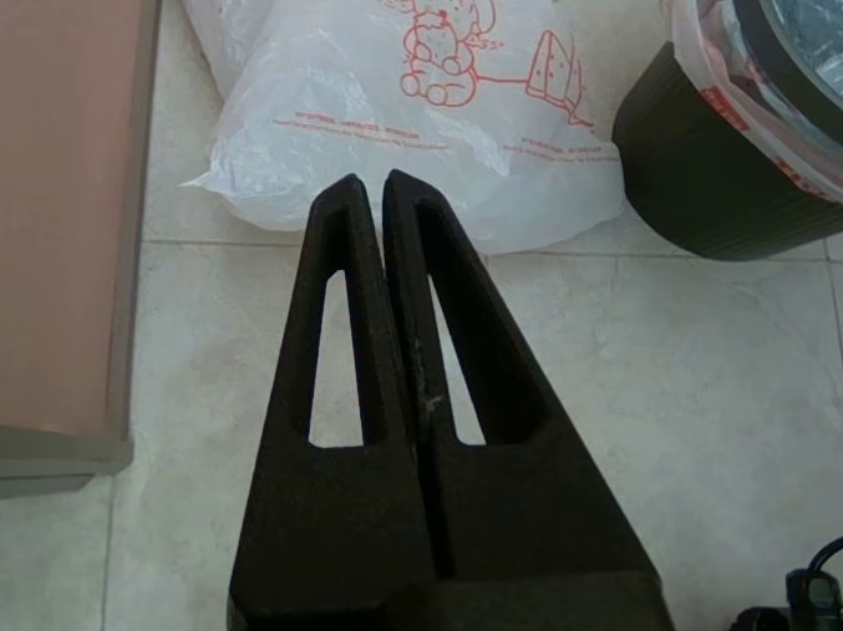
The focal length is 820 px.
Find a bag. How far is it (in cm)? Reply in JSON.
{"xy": [384, 35], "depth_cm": 62.8}
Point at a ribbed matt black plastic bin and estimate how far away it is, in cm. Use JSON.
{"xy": [715, 197], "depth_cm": 60.5}
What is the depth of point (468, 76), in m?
0.647
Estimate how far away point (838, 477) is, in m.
0.669
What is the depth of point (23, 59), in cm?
41.0
